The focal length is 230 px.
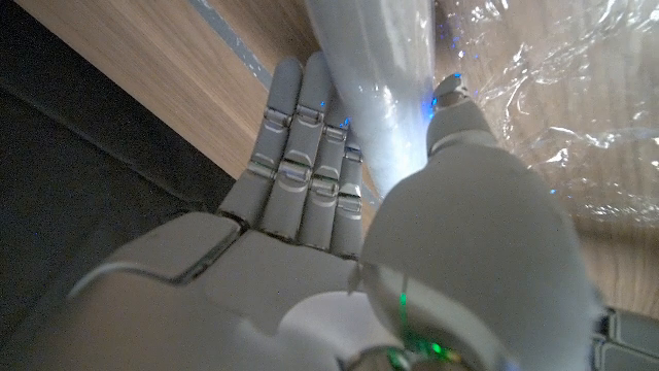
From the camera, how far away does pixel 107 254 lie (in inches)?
12.43

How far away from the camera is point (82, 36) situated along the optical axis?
0.271 m

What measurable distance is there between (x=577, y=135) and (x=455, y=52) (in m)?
0.086

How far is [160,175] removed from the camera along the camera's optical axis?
0.366 meters

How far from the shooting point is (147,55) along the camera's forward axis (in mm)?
246

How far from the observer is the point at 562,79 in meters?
0.118

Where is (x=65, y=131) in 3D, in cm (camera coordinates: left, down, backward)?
(35.3, -7.6, -30.1)

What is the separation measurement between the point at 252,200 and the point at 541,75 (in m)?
0.158

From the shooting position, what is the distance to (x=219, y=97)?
0.820 feet

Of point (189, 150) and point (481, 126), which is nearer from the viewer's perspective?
point (481, 126)

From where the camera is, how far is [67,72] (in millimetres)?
307

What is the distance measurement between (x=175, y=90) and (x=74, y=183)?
0.609 feet

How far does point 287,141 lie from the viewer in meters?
0.116

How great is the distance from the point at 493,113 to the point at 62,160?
47.7 cm

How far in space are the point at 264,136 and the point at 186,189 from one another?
352mm

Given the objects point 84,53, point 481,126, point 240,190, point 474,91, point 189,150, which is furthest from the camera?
point 189,150

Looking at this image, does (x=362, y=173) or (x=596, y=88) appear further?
(x=362, y=173)

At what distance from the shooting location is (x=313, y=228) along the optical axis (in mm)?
111

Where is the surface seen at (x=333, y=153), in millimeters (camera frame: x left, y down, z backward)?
(0, -20, -124)

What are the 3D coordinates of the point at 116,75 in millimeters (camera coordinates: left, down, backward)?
(290, -146, -307)

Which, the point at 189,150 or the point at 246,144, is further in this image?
the point at 189,150

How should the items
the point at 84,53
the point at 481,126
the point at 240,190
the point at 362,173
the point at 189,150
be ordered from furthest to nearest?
the point at 189,150
the point at 84,53
the point at 362,173
the point at 240,190
the point at 481,126

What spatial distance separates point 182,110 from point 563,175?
1.308 ft
